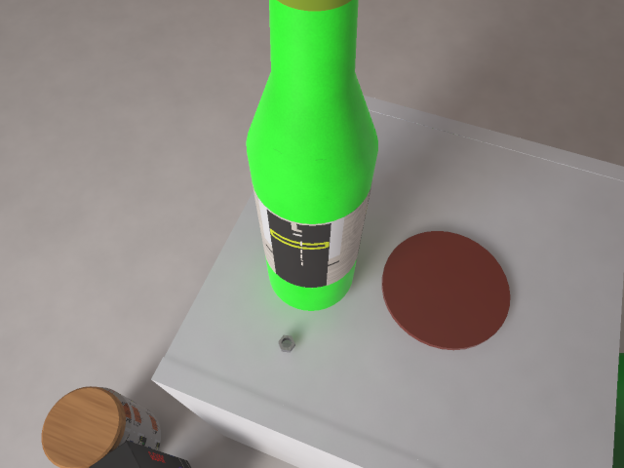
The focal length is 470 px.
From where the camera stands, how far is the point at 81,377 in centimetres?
58.0

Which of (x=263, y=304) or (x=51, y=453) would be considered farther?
(x=51, y=453)

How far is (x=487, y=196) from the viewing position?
1.202ft

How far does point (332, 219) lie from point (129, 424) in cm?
35.0

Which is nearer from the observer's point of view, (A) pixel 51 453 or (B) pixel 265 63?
(A) pixel 51 453

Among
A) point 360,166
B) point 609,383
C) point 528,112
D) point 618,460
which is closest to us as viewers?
point 360,166

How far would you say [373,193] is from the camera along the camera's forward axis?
1.205ft

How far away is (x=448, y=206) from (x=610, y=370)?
0.151 meters

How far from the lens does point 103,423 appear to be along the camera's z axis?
17.05 inches

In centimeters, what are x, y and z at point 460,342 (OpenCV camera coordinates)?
(9.6, 7.0, 30.5)

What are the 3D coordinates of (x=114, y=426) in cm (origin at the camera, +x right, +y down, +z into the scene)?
(-18.1, 17.6, 43.2)

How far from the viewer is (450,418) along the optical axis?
11.26 inches

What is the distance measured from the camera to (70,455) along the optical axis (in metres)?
0.420

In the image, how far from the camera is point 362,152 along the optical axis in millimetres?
197

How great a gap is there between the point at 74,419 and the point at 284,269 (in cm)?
30.0

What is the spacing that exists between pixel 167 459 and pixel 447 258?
1.052ft

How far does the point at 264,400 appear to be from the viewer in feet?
0.952
